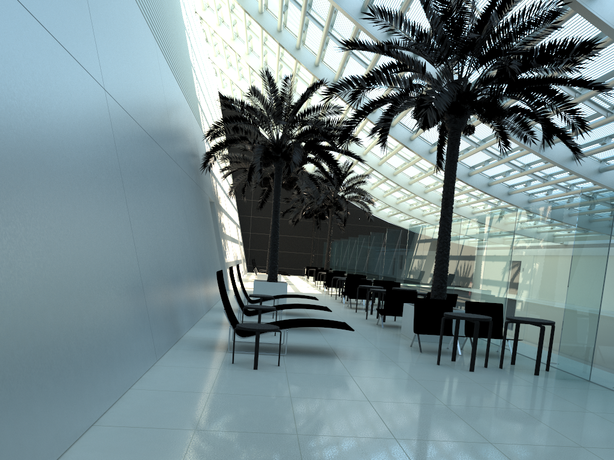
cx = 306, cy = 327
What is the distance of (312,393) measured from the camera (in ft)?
18.4

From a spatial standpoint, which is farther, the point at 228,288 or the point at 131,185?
the point at 228,288

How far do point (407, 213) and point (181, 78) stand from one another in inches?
855

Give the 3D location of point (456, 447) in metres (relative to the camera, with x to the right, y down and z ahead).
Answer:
(1.21, 0.98, 4.24)

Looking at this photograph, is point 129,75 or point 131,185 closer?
point 131,185

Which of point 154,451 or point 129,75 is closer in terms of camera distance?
point 154,451

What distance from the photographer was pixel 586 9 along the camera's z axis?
373 inches

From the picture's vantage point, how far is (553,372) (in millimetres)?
7846

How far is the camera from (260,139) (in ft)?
68.7

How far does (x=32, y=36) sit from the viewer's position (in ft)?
13.6

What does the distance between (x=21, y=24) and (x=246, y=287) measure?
1802 cm

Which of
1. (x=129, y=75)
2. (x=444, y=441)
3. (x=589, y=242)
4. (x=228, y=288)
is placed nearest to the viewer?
(x=444, y=441)

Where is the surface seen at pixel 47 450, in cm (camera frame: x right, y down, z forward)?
(-164, 78, 331)

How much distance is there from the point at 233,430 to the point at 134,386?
1615mm

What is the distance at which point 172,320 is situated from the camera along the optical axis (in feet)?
26.3

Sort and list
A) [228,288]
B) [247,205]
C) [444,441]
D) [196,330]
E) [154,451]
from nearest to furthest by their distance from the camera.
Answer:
[154,451] → [444,441] → [196,330] → [228,288] → [247,205]

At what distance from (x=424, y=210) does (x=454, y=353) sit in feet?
90.9

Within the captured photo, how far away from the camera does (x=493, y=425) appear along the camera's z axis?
4929mm

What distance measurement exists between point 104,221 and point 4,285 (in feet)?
7.65

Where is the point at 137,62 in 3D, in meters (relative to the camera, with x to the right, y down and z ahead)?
(-2.72, -4.24, 8.37)

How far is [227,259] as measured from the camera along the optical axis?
21326mm

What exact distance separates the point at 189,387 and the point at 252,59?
25122 millimetres

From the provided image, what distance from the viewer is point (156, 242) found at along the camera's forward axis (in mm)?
7715
